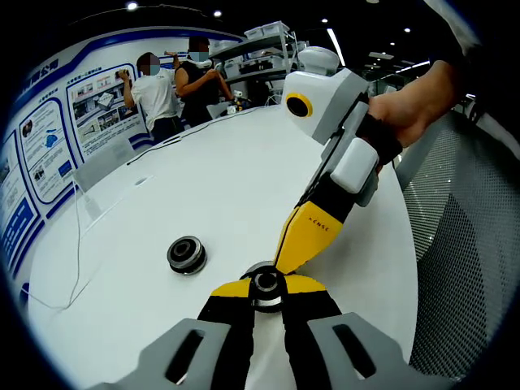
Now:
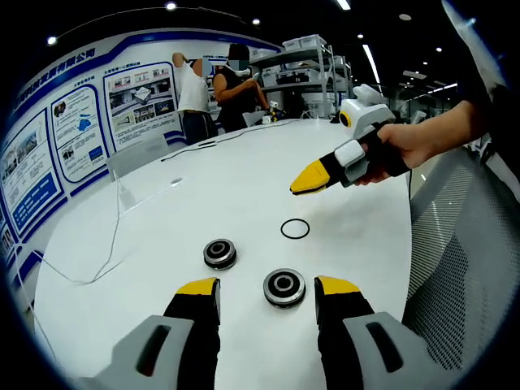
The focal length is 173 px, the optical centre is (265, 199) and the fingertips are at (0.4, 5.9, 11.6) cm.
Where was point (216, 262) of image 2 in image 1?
[182, 265]
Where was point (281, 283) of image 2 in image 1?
[263, 281]
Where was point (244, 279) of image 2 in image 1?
[216, 283]
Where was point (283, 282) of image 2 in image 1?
[265, 280]
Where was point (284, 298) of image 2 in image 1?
[270, 300]
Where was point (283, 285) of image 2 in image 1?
[266, 284]
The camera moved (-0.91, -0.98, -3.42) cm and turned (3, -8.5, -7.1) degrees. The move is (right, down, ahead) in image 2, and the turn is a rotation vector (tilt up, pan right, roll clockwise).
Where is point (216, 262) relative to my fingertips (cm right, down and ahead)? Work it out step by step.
Match in image 1: (182, 265)
Lens distortion: too large to triangulate
Depth by eye ≈ 18.9 cm
Right of the camera ≈ -5.8 cm
Down from the camera ≈ 7.4 cm
From the fingertips = (right, down, depth) - fingertips = (-5.8, 7.4, 18.9) - (0.4, 5.9, 11.6) = (-6.2, 1.5, 7.3) cm
Would closing now pinch that exact spot? no
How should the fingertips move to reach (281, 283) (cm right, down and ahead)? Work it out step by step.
Match in image 1: (263, 281)
Lens distortion: too large to triangulate
Depth by eye ≈ 15.4 cm
Right of the camera ≈ 1.5 cm
Down from the camera ≈ 8.1 cm
From the fingertips = (right, down, depth) - fingertips = (1.5, 8.1, 15.4) - (0.4, 5.9, 11.6) = (1.1, 2.2, 3.8) cm
Would closing now pinch that exact spot? no
